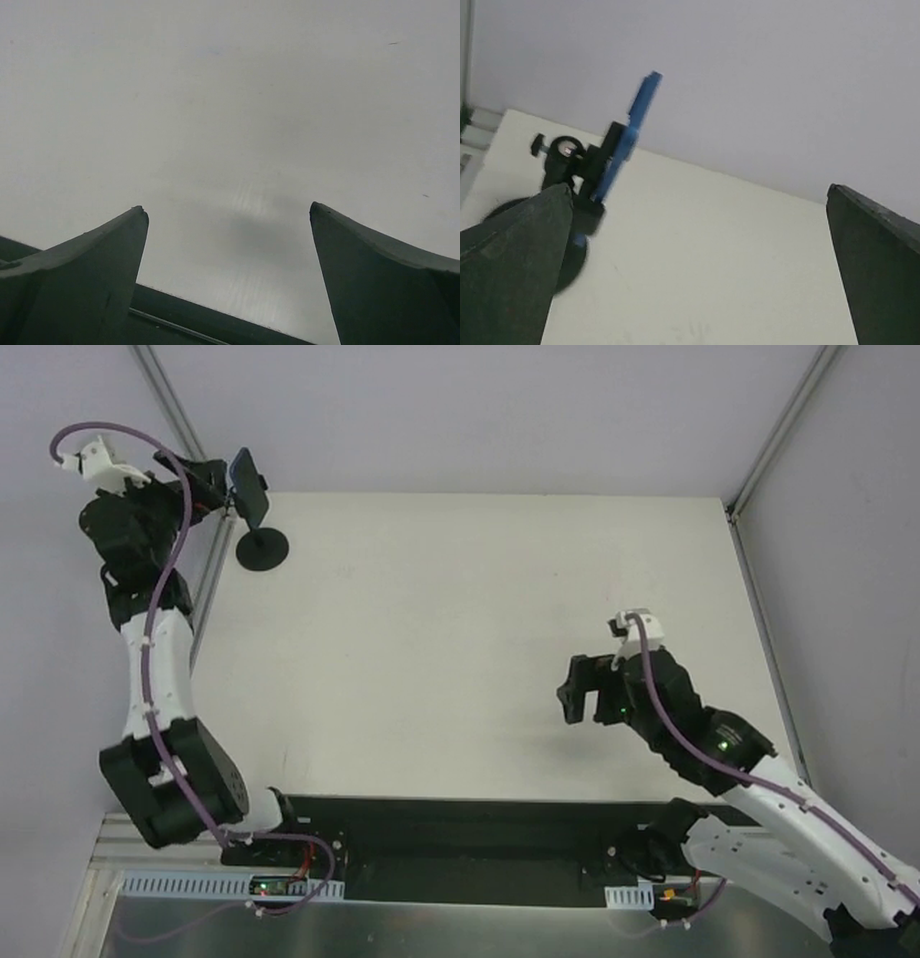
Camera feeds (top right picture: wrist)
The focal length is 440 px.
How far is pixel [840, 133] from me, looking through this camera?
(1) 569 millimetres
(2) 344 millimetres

1

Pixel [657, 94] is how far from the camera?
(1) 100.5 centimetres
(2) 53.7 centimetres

2

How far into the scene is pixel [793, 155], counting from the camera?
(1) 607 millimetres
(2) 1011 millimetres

1

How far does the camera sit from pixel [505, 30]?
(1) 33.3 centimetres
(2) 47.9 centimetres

2

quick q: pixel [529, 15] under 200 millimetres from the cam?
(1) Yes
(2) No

2

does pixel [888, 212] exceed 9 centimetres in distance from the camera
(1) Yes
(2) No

1

